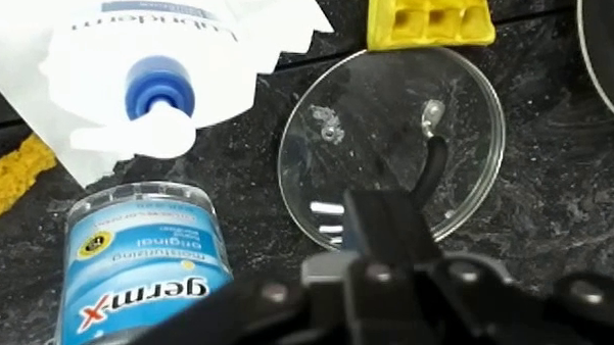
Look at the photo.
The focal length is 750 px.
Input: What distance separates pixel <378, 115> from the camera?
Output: About 54.3 centimetres.
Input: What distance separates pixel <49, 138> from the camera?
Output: About 47.6 centimetres.
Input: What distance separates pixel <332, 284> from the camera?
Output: About 13.3 centimetres.
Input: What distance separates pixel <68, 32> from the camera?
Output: About 34.5 centimetres.
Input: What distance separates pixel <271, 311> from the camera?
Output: About 11.5 centimetres.
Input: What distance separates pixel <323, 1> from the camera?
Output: About 49.5 centimetres.
